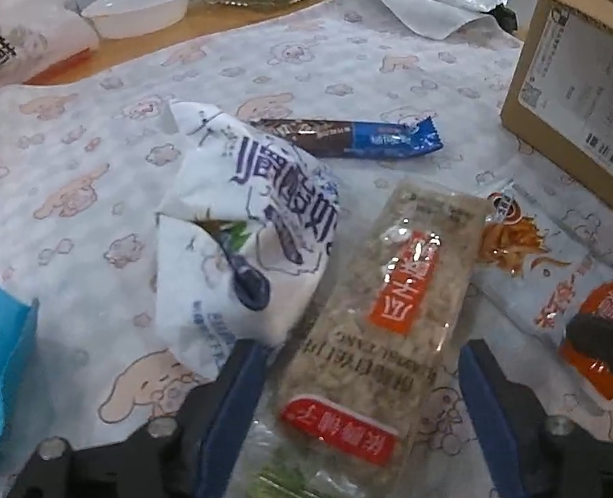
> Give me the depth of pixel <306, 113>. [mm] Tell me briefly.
Approximately 249 millimetres.
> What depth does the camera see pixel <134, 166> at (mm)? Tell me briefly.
It's roughly 211 millimetres from the lens.
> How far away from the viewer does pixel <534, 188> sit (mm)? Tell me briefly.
Maybe 204 millimetres.
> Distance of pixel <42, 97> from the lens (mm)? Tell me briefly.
Its depth is about 260 millimetres.
